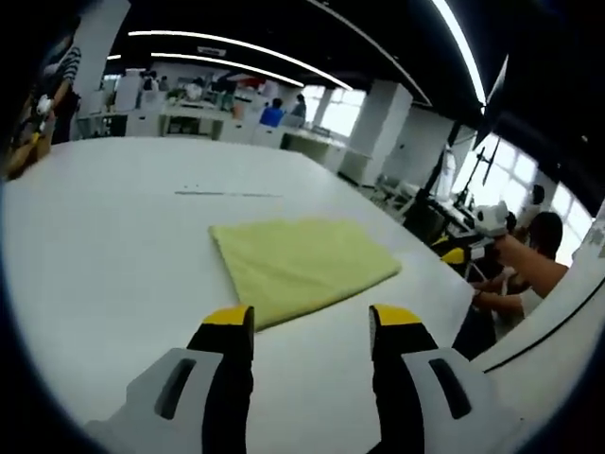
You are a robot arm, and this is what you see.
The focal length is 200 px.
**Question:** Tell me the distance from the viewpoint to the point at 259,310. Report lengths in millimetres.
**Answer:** about 240 mm

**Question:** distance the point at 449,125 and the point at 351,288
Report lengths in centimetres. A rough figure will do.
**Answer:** about 478 cm

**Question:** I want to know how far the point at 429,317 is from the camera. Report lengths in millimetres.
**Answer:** about 323 mm

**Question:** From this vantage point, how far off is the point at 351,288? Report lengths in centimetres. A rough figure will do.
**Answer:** about 33 cm

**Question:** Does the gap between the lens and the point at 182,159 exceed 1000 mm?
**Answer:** no

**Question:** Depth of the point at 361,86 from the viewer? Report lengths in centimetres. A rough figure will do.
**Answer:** about 430 cm

